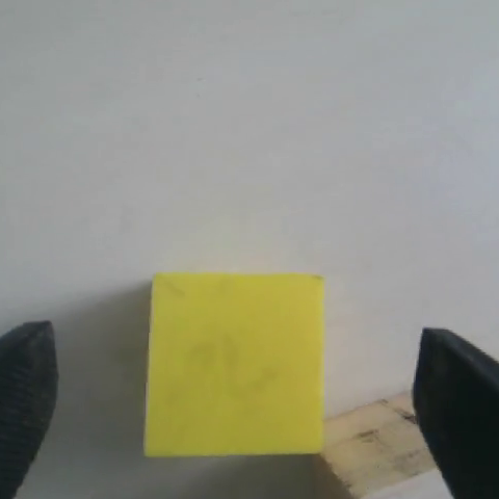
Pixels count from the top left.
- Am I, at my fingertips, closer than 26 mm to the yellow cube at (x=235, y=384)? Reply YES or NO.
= NO
